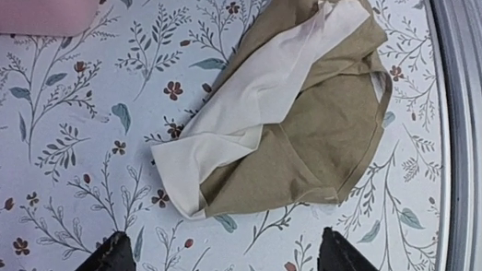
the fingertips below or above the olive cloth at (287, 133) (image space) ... below
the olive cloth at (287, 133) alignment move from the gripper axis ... right by 5.1 cm, then down by 5.9 cm
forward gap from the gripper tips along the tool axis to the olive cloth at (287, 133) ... 15.9 cm
